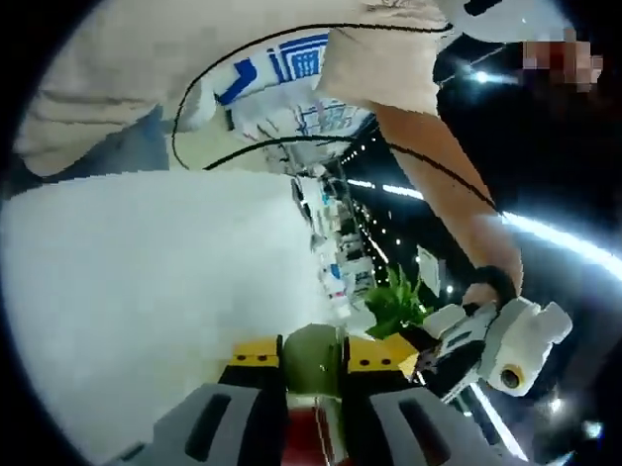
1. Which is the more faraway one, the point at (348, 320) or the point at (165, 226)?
The point at (348, 320) is deeper.
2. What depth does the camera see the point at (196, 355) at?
Maybe 8.9 cm.
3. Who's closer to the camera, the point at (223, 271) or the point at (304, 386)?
Looks like the point at (304, 386).
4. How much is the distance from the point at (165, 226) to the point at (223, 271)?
About 6.3 cm, straight-line.
